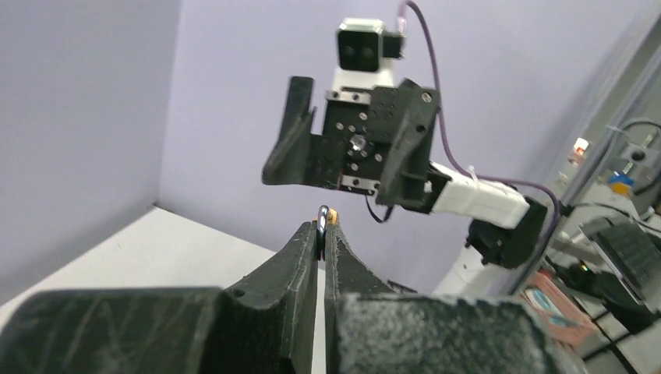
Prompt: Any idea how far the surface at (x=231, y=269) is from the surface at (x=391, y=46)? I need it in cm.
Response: 70.9

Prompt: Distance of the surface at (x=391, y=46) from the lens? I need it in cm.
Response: 30.7

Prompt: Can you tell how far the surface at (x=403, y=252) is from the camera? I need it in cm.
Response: 95.4

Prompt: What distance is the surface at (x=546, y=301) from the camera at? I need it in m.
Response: 1.069

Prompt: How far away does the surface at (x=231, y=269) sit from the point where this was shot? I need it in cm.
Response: 85.2

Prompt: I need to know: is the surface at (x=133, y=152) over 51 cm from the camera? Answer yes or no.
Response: yes

